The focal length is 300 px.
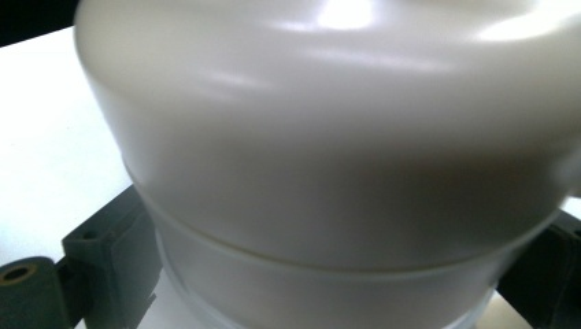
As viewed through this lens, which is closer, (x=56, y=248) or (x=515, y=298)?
(x=515, y=298)

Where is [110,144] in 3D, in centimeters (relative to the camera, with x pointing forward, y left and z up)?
(19.5, 11.8, 1.3)

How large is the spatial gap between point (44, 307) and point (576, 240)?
103 millimetres

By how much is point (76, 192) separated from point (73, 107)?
9.9 centimetres

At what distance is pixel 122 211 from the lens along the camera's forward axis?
0.225 ft

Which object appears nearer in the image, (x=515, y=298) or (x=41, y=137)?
(x=515, y=298)

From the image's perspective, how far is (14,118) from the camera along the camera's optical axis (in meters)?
0.217

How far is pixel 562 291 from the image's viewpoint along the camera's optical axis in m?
0.063

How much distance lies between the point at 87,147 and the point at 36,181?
34 millimetres

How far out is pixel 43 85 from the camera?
0.252 meters

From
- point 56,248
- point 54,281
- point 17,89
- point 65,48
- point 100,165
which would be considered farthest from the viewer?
point 65,48

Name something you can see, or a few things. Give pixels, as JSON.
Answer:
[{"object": "container", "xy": [329, 158]}]

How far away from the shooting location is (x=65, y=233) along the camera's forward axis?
145mm

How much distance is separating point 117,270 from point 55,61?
32.2cm

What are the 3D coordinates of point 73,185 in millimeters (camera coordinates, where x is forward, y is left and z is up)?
(169, 124, -12)

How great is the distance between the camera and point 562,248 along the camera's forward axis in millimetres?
63

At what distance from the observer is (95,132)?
0.205m

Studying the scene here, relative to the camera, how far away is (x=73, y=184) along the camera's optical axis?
17.0 cm
